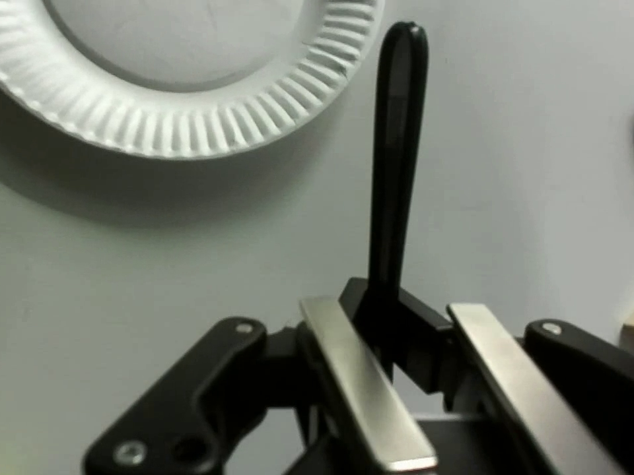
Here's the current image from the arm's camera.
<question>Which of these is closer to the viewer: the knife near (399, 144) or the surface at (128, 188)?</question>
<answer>the knife near (399, 144)</answer>
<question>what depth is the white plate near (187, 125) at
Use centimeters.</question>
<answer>23.5 cm</answer>
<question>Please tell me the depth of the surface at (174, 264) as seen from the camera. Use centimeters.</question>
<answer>24.1 cm</answer>
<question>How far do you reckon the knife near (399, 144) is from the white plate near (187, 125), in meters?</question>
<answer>0.139 m</answer>
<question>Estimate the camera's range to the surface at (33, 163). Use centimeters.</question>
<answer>22.3 cm</answer>
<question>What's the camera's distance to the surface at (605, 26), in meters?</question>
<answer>0.325 m</answer>
